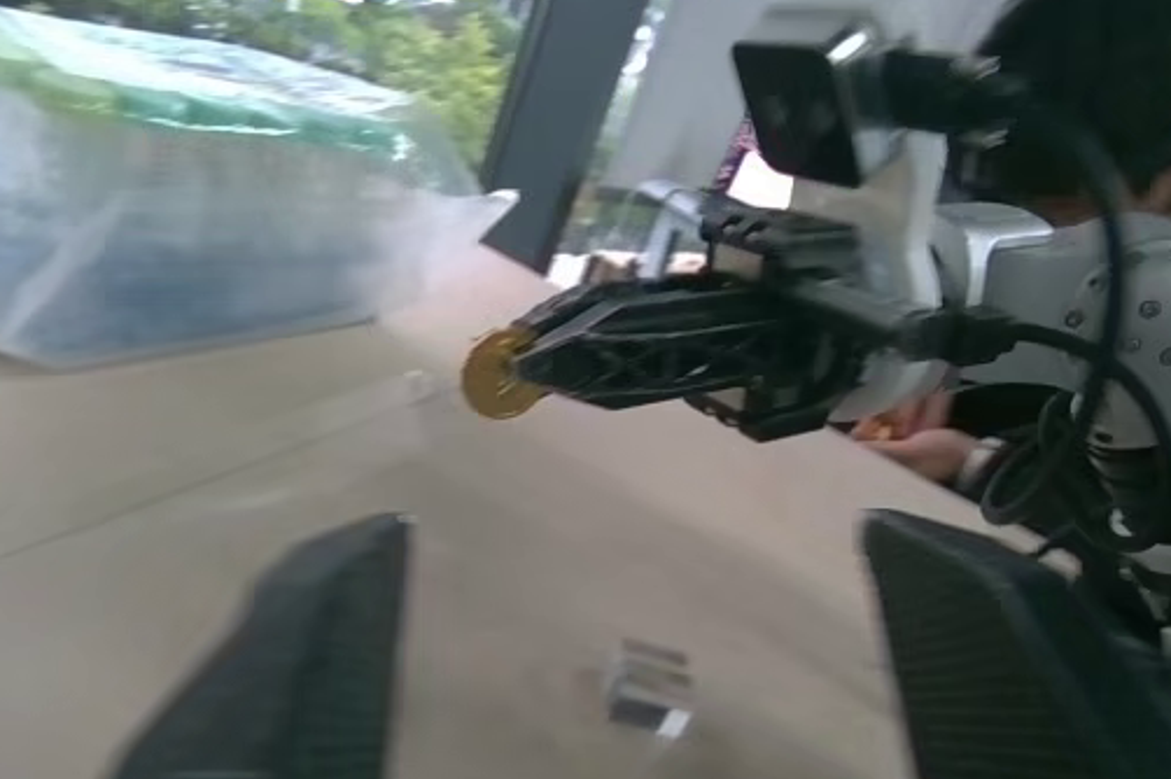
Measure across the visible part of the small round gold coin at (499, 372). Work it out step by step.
True span ≈ 2.7 cm
Edges: (488, 333), (512, 419)
Apparent span = √((512 - 488)² + (419 - 333)²) = 89 px
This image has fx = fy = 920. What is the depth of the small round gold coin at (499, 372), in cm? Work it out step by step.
Depth = focal length × true span / apparent span = 920 × 2.7 / 89 = 27.9 cm
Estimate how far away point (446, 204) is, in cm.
54.6
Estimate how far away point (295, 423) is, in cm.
43.7
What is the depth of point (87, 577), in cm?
29.7
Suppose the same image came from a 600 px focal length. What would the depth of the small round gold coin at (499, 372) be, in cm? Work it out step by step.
Depth = focal length × true span / apparent span = 600 × 2.7 / 89 = 18.2 cm
